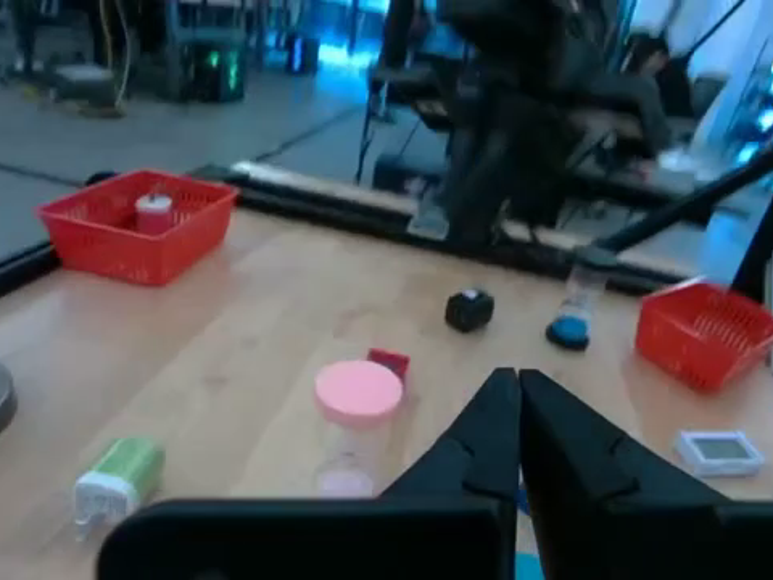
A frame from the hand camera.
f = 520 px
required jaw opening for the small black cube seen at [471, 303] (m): 0.045
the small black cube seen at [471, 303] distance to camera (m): 0.508
